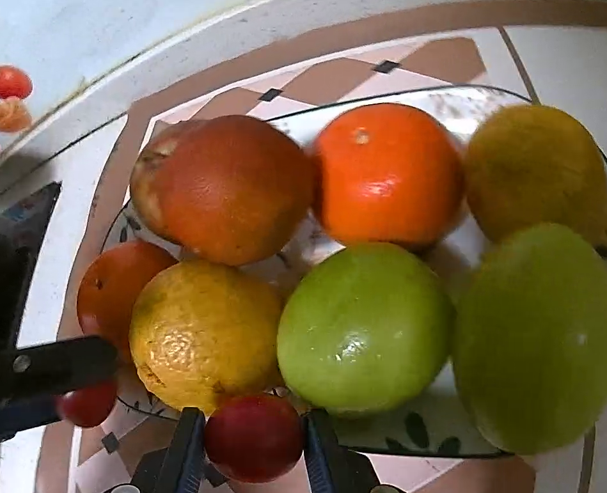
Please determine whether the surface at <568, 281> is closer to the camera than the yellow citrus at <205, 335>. yes
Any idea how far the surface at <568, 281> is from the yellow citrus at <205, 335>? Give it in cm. about 10.8 cm
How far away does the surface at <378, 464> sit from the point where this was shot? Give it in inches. about 5.5 in
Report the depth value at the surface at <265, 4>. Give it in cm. about 25.8 cm
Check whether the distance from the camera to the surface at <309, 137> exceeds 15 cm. yes
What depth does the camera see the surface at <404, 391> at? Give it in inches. about 4.3 in
